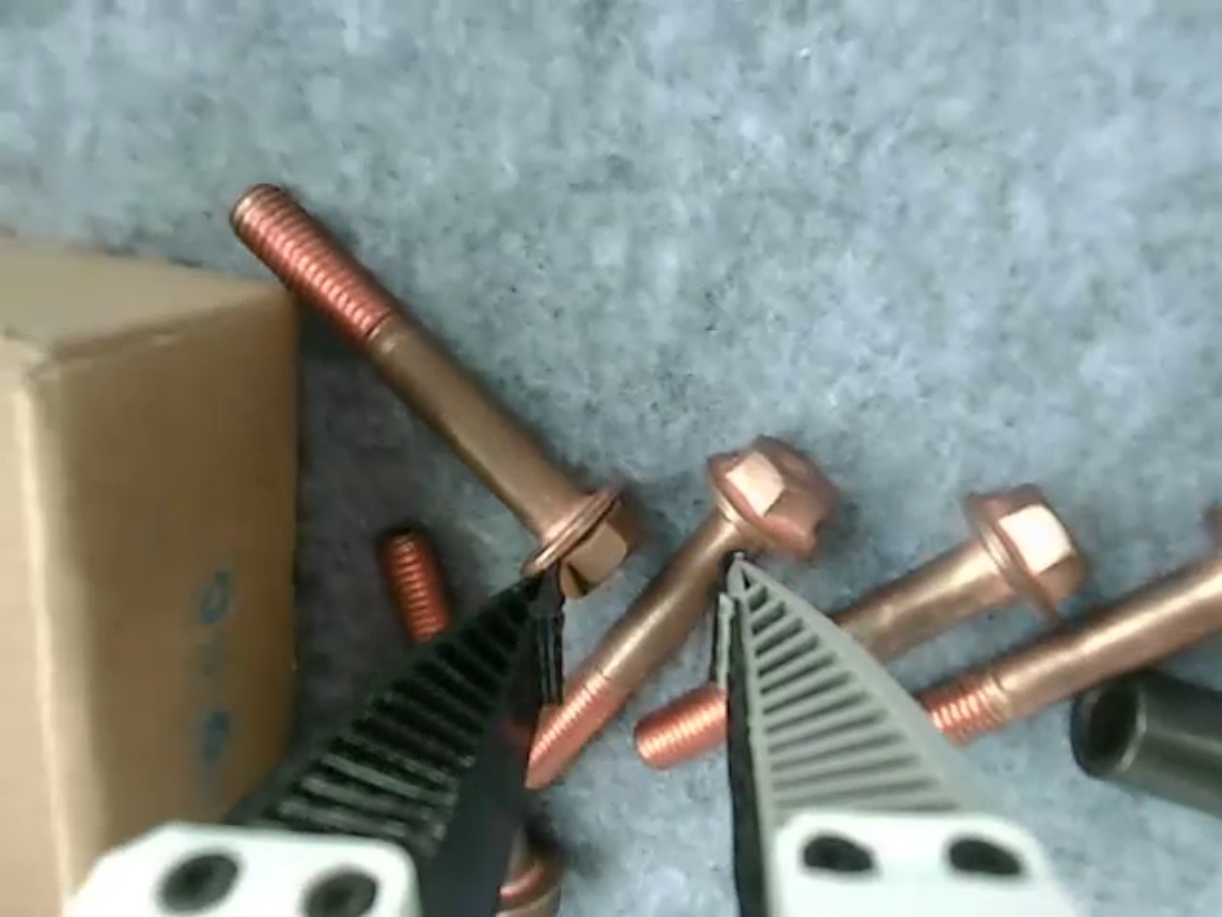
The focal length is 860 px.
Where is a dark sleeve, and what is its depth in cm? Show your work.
Pixel: (1146, 734)
Edge pixels: (1137, 790), (1173, 677)
Size in pixels = √((1173 − 1137)² + (790 − 677)²) = 119 px
Actual size ≈ 1.7 cm
Distance from the camera = focal length × actual size ÷ size in pixels = 860 × 1.7 ÷ 119 = 12.3 cm
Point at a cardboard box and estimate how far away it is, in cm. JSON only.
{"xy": [134, 575], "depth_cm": 10.0}
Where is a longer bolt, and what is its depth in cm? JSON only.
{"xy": [411, 373], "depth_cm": 12.3}
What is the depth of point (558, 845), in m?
0.159
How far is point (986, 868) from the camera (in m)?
0.076
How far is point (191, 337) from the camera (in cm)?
10.2
